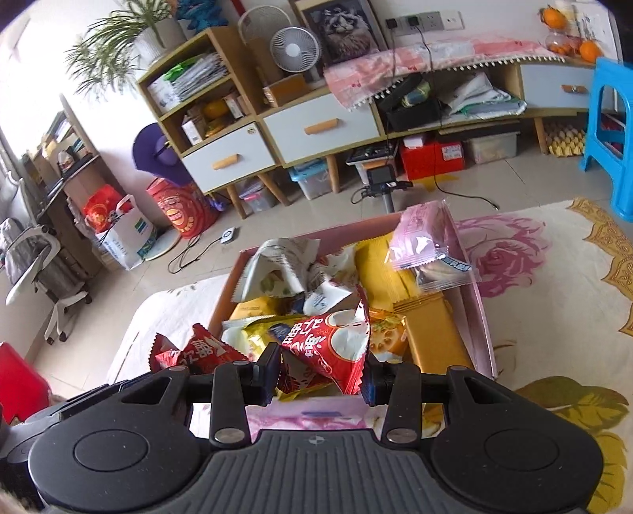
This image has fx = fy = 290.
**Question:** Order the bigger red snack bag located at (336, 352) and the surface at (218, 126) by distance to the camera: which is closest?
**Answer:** Pretty sure it's the bigger red snack bag located at (336, 352).

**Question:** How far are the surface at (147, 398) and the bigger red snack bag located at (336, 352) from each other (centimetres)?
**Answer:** Approximately 7.6 centimetres.

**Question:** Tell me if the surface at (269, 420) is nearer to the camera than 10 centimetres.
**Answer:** No

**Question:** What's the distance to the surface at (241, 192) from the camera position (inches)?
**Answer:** 47.4 inches.

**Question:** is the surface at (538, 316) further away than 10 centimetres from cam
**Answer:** Yes

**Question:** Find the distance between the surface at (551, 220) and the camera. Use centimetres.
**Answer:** About 25.8 centimetres from the camera.

